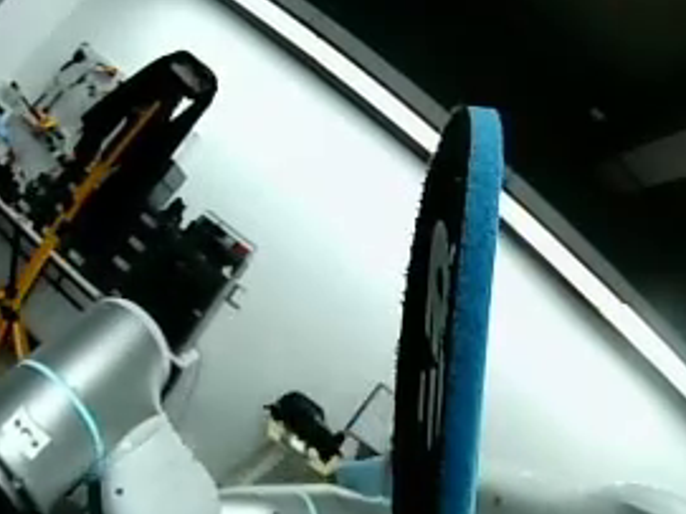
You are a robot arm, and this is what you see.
camera-to-surface at [229, 249] distance	2.86 meters
lens-to-surface at [391, 135] distance	3.29 meters
the surface at [125, 67] z distance from camera	3.11 meters
distance camera to the surface at [550, 429]	3.17 meters
camera range to the surface at [413, 46]	2.99 meters
the surface at [251, 158] range from camera	3.13 meters
lens-to-surface at [570, 381] distance	3.23 meters
